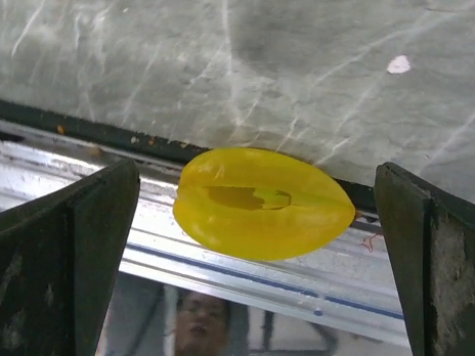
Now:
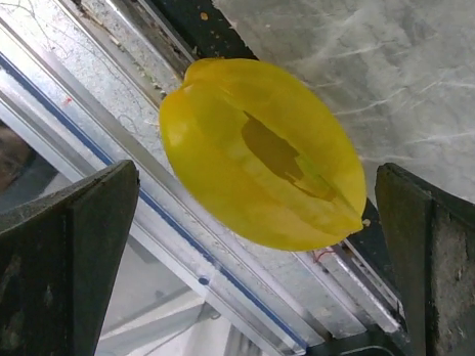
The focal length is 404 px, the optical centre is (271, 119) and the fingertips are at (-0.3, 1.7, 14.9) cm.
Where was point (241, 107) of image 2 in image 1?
[200, 186]
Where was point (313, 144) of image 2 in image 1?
[265, 176]
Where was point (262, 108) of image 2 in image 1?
[218, 178]
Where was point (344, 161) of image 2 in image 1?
[298, 172]
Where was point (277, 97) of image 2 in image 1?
[224, 165]
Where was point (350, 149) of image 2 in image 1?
[302, 163]
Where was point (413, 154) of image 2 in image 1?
[347, 135]
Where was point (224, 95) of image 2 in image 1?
[190, 185]
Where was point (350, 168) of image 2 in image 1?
[308, 174]
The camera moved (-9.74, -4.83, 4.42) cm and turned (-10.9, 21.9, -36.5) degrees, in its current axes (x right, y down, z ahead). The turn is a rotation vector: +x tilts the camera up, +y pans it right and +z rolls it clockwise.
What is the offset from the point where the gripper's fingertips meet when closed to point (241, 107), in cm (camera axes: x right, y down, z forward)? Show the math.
Match in image 1: (200, 186)
Lens distortion: small
Corrected for the turn = (200, 186) rotated by (10.9, -21.9, 36.5) degrees = (25, -1)
Shift in x = 25 - 241 = -216 px
Pixels from centre = 25 - 271 = -246 px
Depth = (focal length * move right - pixels from centre * move ahead) / shift = (404 * (-9.74) - (-246) * 4.42) / (-216) = (-3934.96 - (-1087.32)) / (-216) = -2847.64 / (-216) = 13.2 cm
Right of the camera = (x - centre x) * depth / focal length = (241 - 271) * 13.2 / 404 = -1.0 cm
Down from the camera = (y - centre y) * depth / focal length = (107 - 119) * 13.2 / 404 = -0.4 cm
From the fingertips = (right, down, depth) - fingertips = (-1.0, -0.4, 13.2) - (-0.3, 1.7, 14.9) = (-0.7, -2.1, -1.7) cm
Would closing now pinch that exact spot? no
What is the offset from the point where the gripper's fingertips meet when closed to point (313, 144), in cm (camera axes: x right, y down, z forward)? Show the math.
Match in image 1: (265, 176)
Lens distortion: small
Corrected for the turn = (265, 176) rotated by (10.9, -21.9, 36.5) degrees = (101, 37)
Shift in x = 101 - 313 = -212 px
Pixels from centre = 101 - 271 = -170 px
Depth = (focal length * move right - pixels from centre * move ahead) / shift = (404 * (-9.74) - (-170) * 4.42) / (-212) = (-3934.96 - (-751.4)) / (-212) = -3183.56 / (-212) = 15.0 cm
Right of the camera = (x - centre x) * depth / focal length = (313 - 271) * 15.0 / 404 = 1.6 cm
Down from the camera = (y - centre y) * depth / focal length = (144 - 119) * 15.0 / 404 = 0.9 cm
From the fingertips = (right, down, depth) - fingertips = (1.6, 0.9, 15.0) - (-0.3, 1.7, 14.9) = (1.9, -0.8, 0.1) cm
Would closing now pinch that exact spot? maybe
